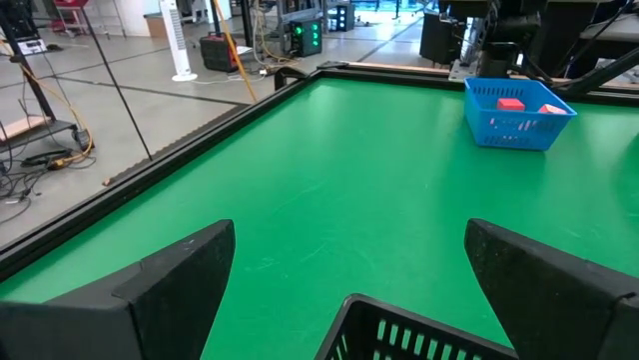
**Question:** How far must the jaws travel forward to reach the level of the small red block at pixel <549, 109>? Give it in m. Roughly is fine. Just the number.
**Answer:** 0.33

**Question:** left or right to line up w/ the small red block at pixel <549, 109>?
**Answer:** right

